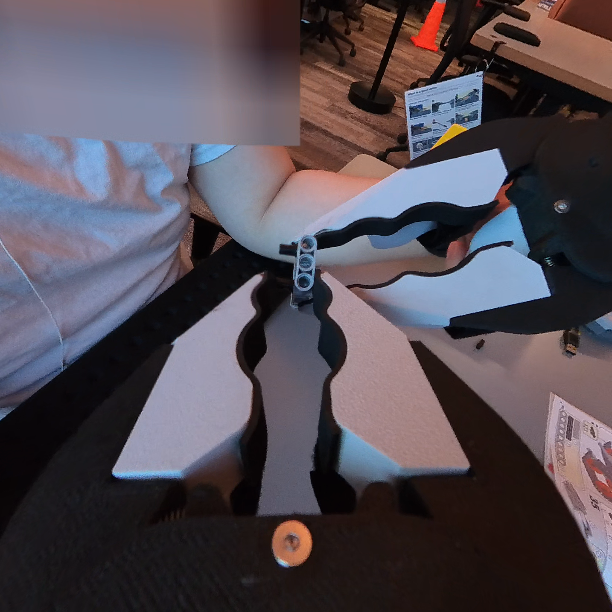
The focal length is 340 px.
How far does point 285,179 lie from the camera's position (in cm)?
36.9

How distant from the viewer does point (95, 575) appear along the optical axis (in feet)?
0.15

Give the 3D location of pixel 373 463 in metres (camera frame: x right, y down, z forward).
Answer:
(0.013, 0.030, 0.067)

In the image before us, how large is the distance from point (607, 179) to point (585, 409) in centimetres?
37.3

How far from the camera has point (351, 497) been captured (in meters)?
0.29

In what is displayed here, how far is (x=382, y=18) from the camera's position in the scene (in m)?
4.48

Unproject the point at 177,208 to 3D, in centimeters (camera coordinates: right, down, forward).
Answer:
(-12.3, -9.4, 32.3)

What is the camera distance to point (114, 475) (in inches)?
2.47

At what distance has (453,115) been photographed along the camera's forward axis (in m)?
1.42

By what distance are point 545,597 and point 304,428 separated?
279 millimetres

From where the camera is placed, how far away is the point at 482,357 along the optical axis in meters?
0.42

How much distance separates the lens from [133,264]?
1.028 feet

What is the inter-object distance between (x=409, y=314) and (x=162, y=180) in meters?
0.25

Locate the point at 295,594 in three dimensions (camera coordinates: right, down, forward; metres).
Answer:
(-0.001, 0.038, 0.045)

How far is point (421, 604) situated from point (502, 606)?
0.01 meters

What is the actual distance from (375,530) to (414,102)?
65.69 inches

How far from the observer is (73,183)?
0.773ft

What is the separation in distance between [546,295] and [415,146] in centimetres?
160.1
